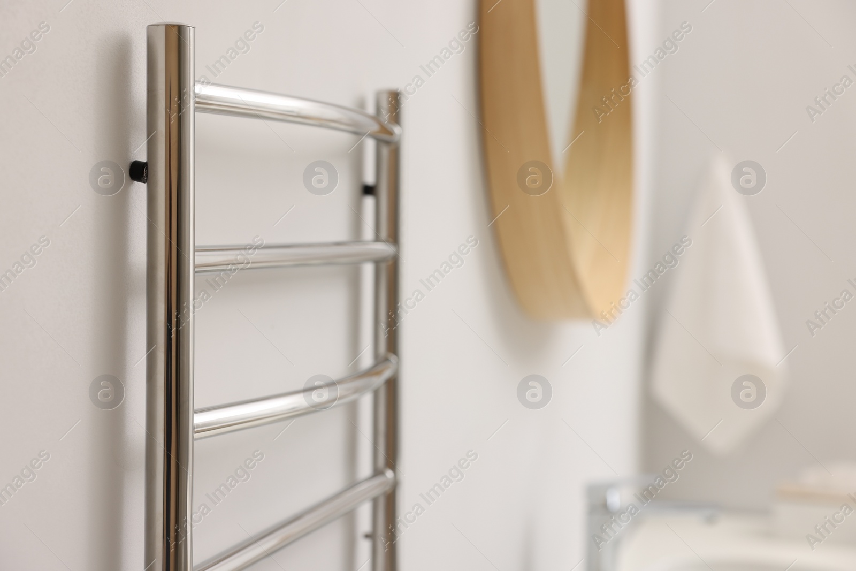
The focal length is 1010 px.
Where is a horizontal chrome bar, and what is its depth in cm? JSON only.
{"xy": [292, 111], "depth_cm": 83.0}
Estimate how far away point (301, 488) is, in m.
0.919
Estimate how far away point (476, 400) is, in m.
1.202
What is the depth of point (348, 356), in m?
0.976
